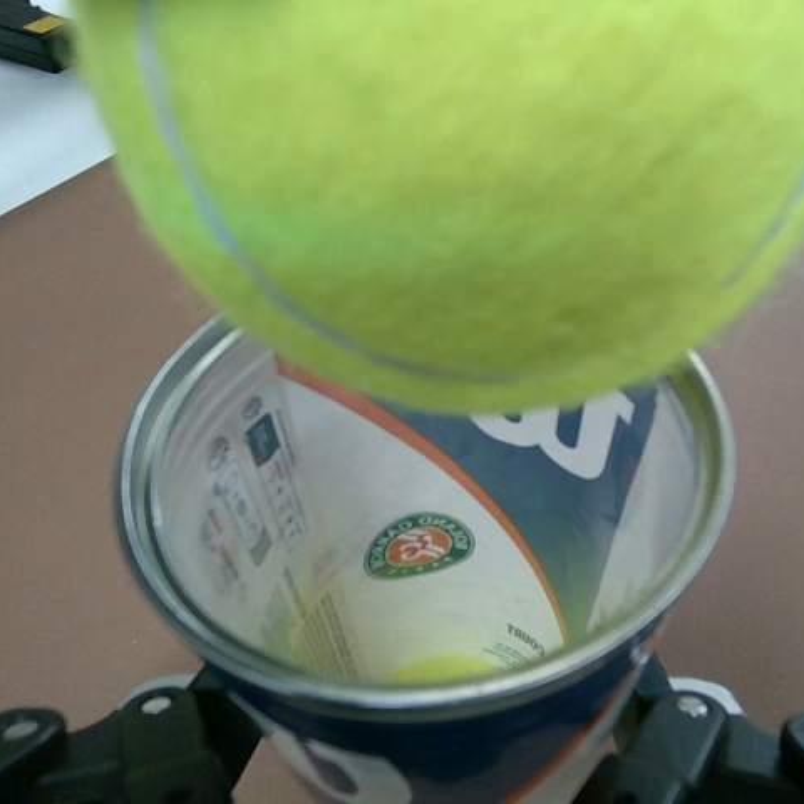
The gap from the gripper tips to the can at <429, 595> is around 1.4 in.
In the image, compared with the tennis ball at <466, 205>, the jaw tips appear lower.
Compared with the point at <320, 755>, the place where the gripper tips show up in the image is higher.
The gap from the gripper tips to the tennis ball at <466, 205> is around 4.9 in.
